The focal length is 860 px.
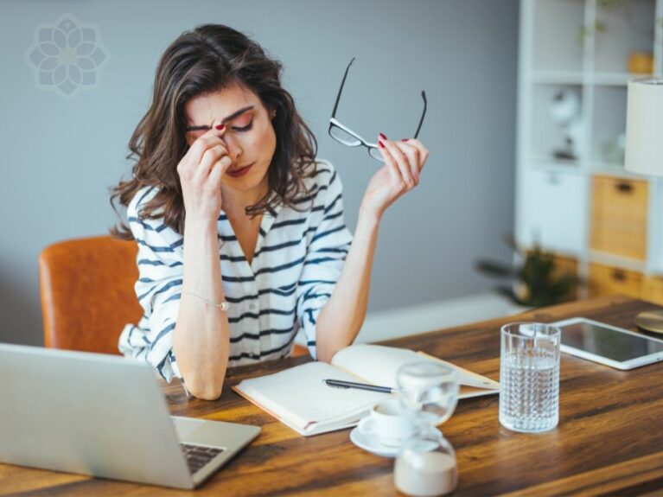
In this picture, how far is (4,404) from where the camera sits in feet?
3.79

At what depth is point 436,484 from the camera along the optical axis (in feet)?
3.53

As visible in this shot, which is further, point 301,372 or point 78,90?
point 78,90

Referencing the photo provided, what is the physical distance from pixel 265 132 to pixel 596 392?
0.80 metres

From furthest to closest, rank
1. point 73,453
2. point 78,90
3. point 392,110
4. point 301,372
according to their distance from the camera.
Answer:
1. point 392,110
2. point 78,90
3. point 301,372
4. point 73,453

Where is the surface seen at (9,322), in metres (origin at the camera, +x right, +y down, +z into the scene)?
(-1.14, 0.26, 3.07)

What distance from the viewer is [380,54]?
361cm

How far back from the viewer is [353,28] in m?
3.52

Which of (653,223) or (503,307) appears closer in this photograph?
(653,223)

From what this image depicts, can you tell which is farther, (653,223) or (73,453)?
(653,223)

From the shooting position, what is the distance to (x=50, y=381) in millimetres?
1104

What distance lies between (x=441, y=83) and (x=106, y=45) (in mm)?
1490

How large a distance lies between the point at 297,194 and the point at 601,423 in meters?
0.83

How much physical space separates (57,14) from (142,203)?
5.00ft

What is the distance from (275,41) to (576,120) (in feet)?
4.58

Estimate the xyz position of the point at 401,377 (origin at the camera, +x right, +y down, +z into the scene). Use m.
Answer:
(0.09, 0.17, 1.12)

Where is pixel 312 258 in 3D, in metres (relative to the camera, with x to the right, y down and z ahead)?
(-0.04, 0.02, 1.88)

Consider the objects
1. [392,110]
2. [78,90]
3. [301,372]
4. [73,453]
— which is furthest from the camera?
[392,110]

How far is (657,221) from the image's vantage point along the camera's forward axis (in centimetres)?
333

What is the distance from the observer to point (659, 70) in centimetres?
326

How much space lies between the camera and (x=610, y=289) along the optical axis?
3656mm

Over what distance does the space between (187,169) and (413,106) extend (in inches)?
90.6

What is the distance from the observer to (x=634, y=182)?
11.3 feet
